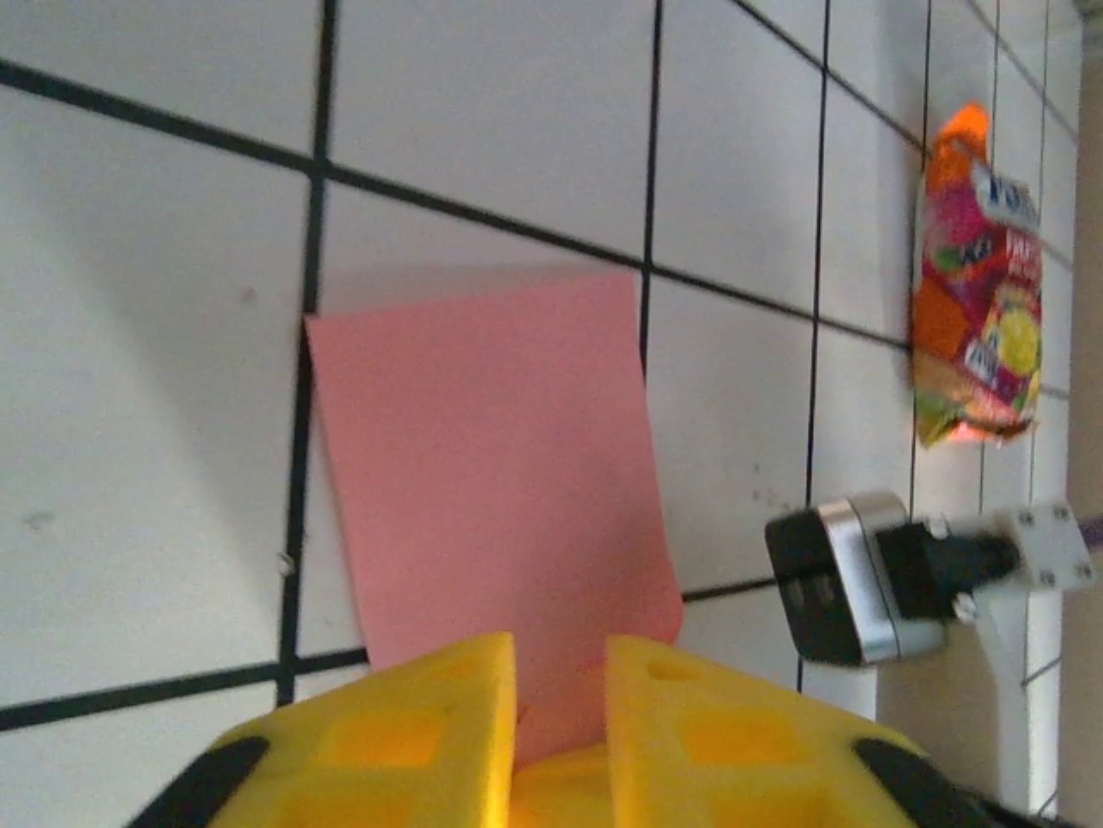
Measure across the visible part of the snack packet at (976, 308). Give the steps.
Real size ≈ 15.2 cm
Edge pixels: (976, 106), (976, 439)
Apparent size = 439 - 106 = 333 px
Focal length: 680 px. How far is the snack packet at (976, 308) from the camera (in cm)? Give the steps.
Distance from the camera = focal length * real size / apparent size = 680 * 15.2 / 333 = 31.0 cm
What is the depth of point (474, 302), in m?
0.162
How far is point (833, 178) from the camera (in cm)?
27.5
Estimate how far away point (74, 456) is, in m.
0.111
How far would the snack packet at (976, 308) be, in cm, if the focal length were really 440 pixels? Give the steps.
Distance from the camera = focal length * real size / apparent size = 440 * 15.2 / 333 = 20.1 cm
